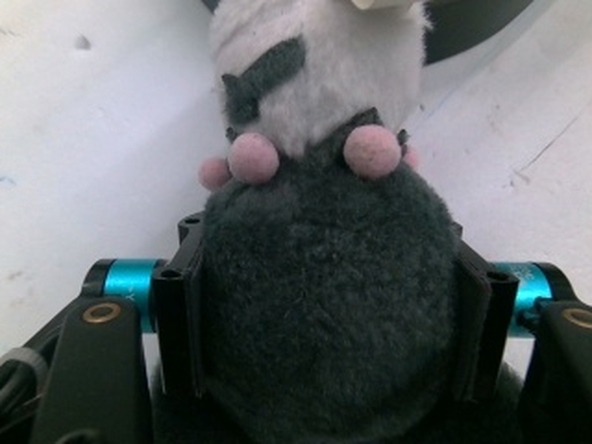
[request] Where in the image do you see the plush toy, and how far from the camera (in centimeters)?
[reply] <319, 278>, 6 centimetres
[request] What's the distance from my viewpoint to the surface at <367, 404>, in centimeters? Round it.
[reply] Roughly 6 centimetres from the viewpoint.
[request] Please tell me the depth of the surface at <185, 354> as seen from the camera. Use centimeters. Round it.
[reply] 7 centimetres, roughly.
